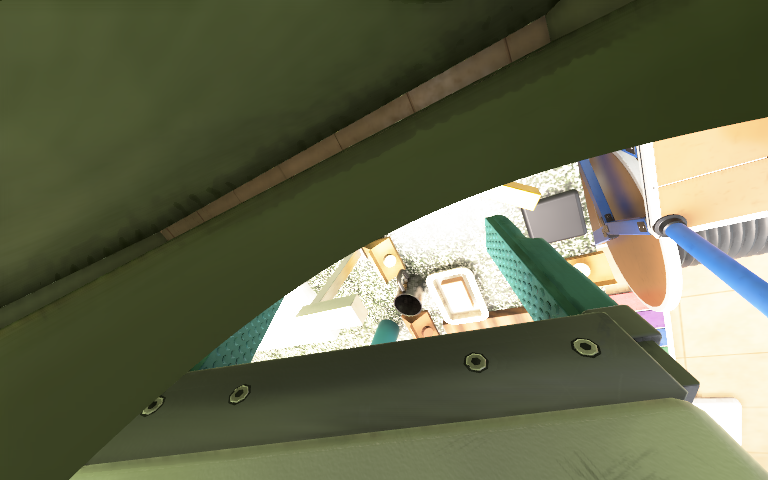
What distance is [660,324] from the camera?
151.8 cm

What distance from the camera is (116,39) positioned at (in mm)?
137

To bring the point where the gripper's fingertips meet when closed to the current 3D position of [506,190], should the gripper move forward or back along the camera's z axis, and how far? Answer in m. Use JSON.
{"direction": "forward", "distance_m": 0.299}

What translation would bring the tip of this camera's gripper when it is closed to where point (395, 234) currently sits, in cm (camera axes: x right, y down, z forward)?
(2.9, -2.0, 52.6)

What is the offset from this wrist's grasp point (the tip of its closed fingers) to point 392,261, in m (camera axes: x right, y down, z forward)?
(0.022, 0.045, 0.525)

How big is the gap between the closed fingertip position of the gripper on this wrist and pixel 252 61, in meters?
0.205

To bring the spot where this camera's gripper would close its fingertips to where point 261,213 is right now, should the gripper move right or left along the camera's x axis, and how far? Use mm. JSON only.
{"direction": "left", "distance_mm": 42}

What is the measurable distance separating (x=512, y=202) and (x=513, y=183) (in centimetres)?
3.3

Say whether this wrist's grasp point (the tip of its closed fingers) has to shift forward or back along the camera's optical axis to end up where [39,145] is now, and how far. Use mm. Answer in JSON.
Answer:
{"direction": "forward", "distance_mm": 41}

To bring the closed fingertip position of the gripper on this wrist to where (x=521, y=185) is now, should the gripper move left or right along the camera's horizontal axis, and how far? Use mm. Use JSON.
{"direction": "right", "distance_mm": 229}

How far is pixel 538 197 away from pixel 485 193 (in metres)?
0.080

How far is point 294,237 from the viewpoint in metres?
0.034

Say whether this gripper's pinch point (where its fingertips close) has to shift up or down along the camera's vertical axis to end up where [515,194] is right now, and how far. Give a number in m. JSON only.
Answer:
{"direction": "up", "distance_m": 0.080}

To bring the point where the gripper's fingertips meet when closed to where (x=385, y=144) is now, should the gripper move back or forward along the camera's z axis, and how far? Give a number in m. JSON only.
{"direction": "back", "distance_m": 0.030}

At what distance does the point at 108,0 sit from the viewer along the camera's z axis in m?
0.116

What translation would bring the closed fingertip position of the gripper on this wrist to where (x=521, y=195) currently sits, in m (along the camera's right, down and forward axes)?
(0.222, -0.078, 0.296)

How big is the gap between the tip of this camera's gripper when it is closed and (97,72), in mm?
184

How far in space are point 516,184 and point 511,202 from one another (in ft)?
0.106

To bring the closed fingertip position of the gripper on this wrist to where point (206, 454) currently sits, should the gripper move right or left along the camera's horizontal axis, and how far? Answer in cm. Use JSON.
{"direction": "left", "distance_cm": 3.1}

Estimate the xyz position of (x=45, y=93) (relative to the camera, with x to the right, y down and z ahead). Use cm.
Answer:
(-18.0, -7.8, 14.9)
